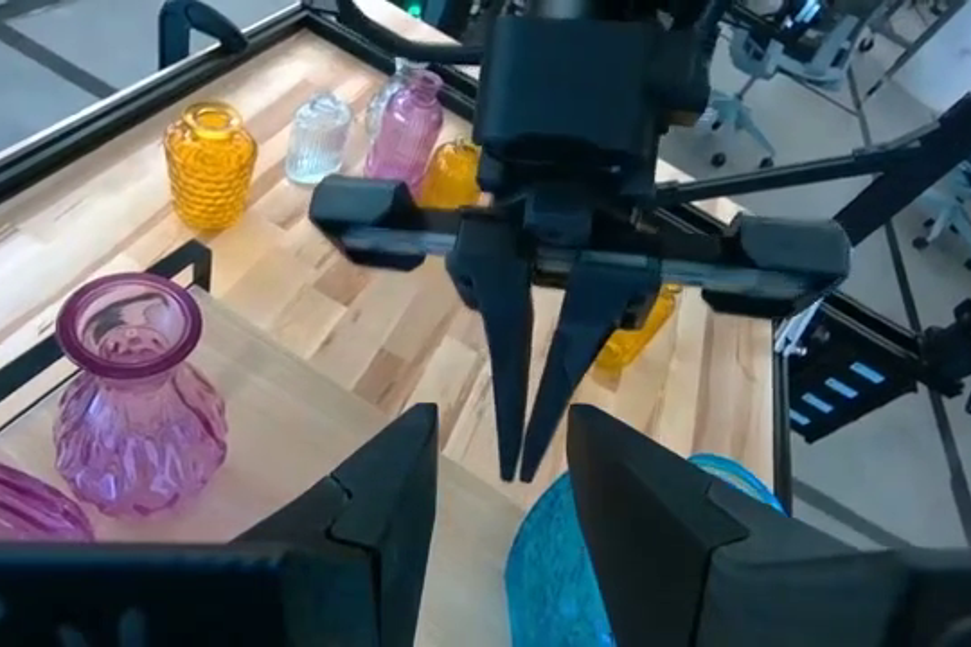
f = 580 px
Looking at the amber vase at 209,144 and the pink vase at 141,425, what sits nearer the lens is the pink vase.
